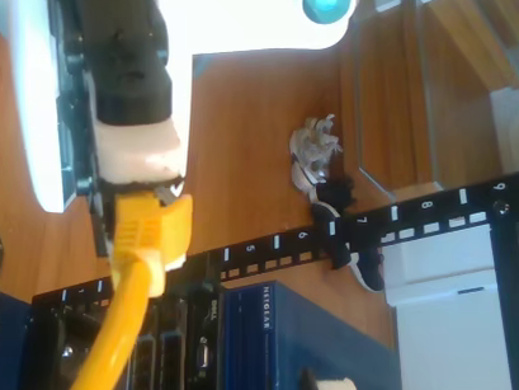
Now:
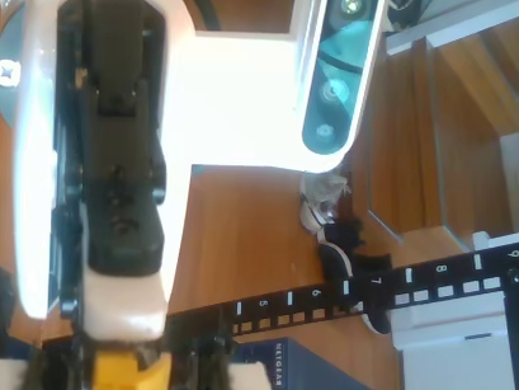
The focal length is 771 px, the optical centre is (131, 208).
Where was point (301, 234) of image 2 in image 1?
[293, 194]
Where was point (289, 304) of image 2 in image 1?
[276, 247]
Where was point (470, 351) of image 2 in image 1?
[462, 305]
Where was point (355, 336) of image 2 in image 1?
[350, 294]
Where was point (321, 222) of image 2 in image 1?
[313, 182]
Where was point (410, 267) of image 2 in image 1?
[396, 205]
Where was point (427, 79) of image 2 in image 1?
[416, 35]
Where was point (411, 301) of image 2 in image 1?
[397, 239]
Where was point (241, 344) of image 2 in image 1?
[229, 290]
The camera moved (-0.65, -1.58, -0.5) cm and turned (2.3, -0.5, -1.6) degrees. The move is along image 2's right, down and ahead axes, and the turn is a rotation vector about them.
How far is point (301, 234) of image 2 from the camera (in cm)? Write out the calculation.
Match in image 1: (293, 194)
Lens distortion: small
With the camera's turn undone = (293, 194) rotated by (-2.3, 0.5, 1.6) degrees = (300, 230)
Parallax in y = 230 - 234 = -4 px, too small to triangulate
Estimated depth ≈ 288.1 cm
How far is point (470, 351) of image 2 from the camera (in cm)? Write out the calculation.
Match in image 1: (462, 305)
Lens distortion: small
With the camera's turn undone = (462, 305) rotated by (-2.3, 0.5, 1.6) degrees = (469, 346)
Parallax in y = 346 - 351 = -5 px, too small to triangulate
Estimated depth ≈ 279.4 cm
